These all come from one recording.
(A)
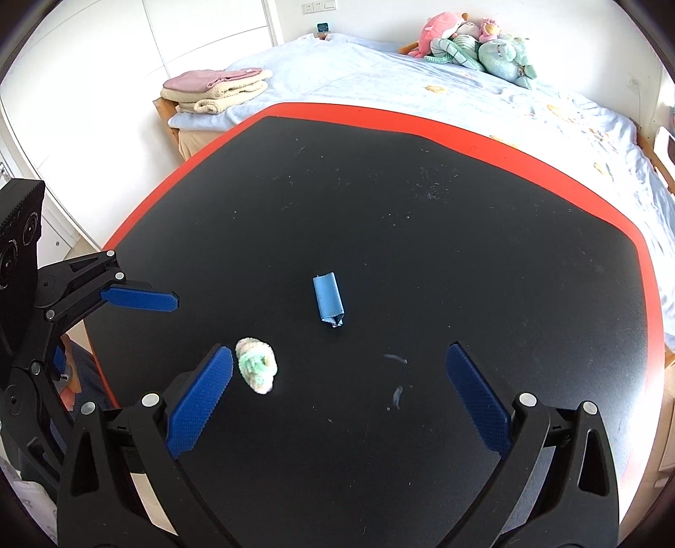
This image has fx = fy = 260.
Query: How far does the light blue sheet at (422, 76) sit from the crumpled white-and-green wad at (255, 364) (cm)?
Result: about 95.8 centimeters
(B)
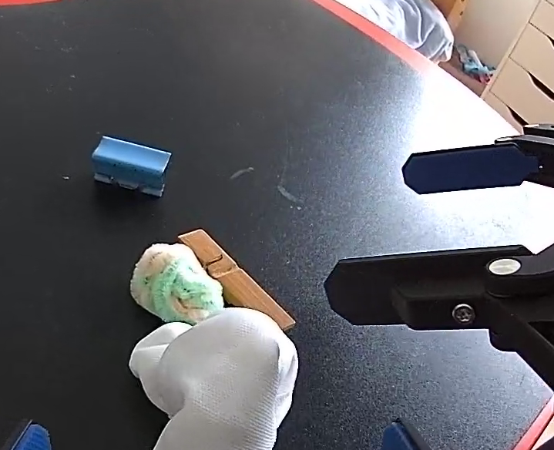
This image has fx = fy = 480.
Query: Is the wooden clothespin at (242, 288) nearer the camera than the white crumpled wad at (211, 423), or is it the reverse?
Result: the white crumpled wad
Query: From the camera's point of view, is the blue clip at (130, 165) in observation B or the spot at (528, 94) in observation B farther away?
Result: the spot at (528, 94) in observation B
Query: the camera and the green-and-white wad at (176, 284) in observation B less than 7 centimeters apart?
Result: no
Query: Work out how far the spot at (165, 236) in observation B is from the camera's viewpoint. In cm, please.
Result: about 19.2 centimeters
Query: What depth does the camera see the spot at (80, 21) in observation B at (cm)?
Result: about 31.7 centimeters
